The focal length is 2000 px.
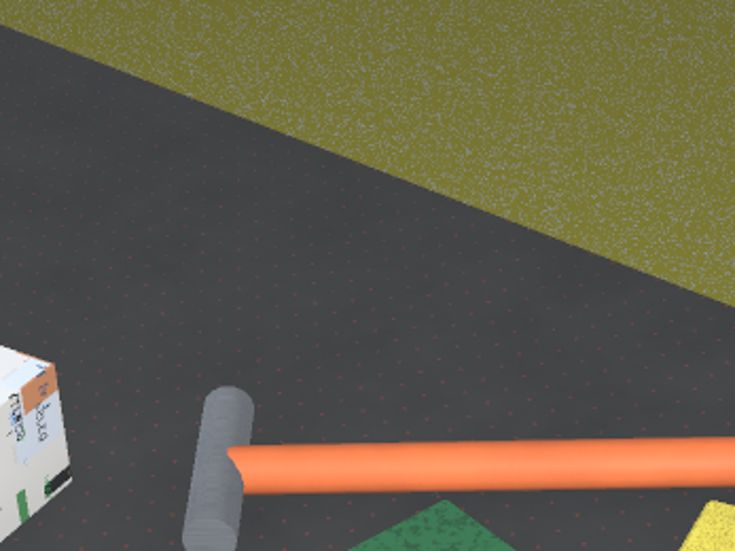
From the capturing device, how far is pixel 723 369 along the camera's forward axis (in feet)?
3.581

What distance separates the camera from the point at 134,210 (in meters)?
1.271

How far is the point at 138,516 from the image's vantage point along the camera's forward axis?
100.5 cm

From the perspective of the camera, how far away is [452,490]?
1003mm
